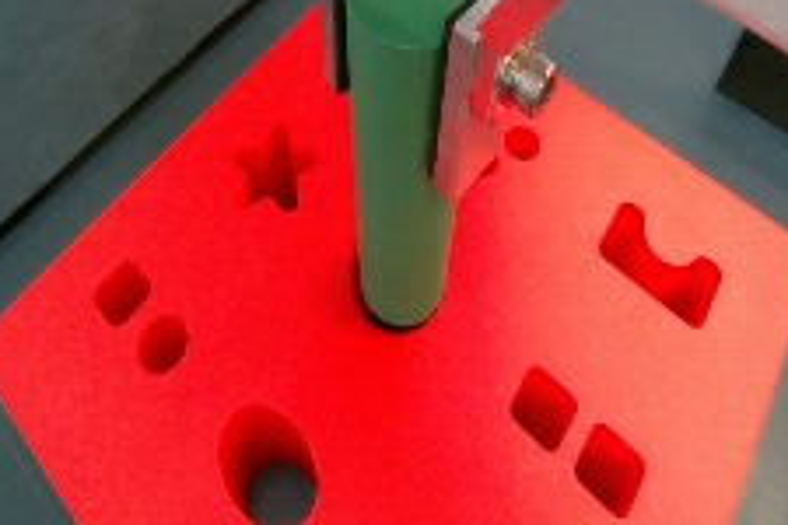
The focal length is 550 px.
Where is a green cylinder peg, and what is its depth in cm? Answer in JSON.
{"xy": [408, 155], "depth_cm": 13.9}
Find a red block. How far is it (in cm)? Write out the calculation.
Location: (723, 418)
Opposite edges: (49, 270), (735, 491)
Size in pixels = sqrt((735 - 49)^2 + (491 - 270)^2) = 721 px
True size: about 25.0 cm
Depth = focal length * true size / size in pixels = 550 * 25.0 / 721 = 19.1 cm
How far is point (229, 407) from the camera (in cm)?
18.7
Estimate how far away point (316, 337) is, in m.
0.20
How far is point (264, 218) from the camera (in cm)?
22.2
